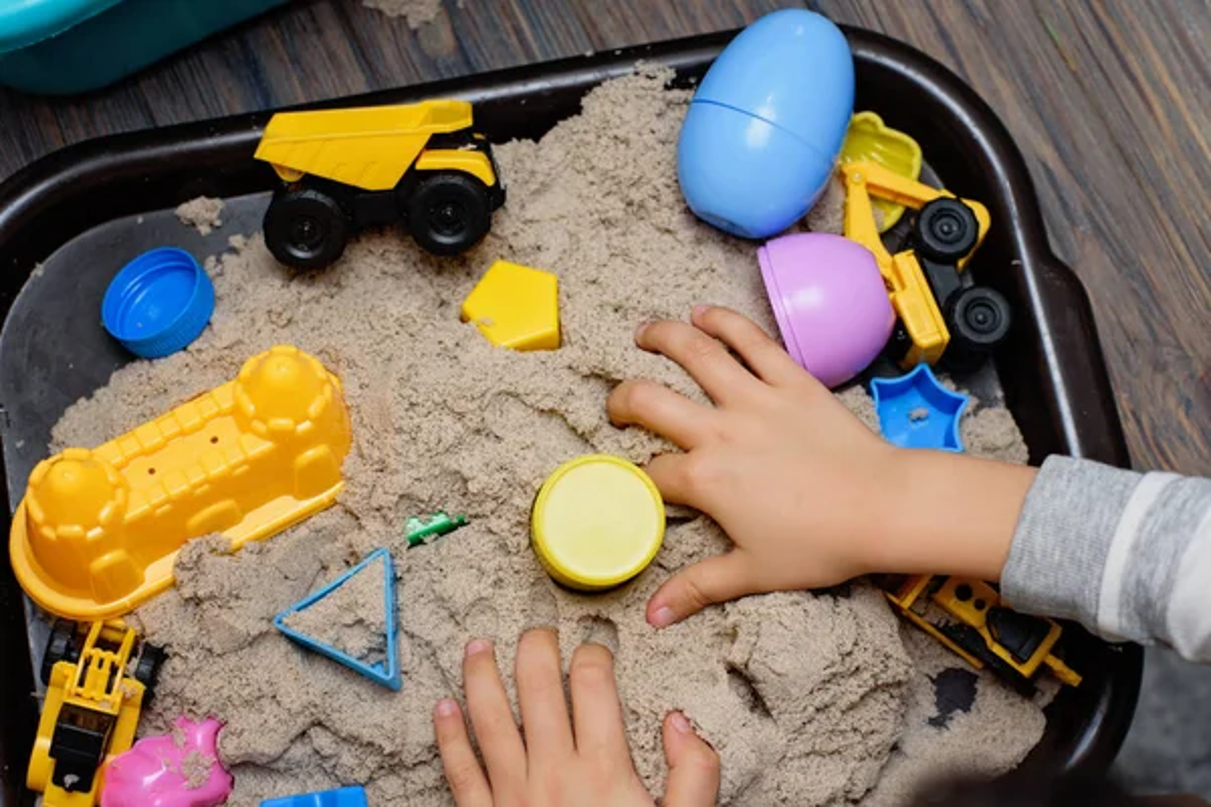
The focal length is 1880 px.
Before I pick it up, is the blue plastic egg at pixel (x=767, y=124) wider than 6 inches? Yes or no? No.
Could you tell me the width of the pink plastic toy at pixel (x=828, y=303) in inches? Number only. 2.3
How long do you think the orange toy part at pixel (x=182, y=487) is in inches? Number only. 5.4
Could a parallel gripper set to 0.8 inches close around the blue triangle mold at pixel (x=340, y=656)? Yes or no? No.
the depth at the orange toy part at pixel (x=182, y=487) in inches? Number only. 27.3
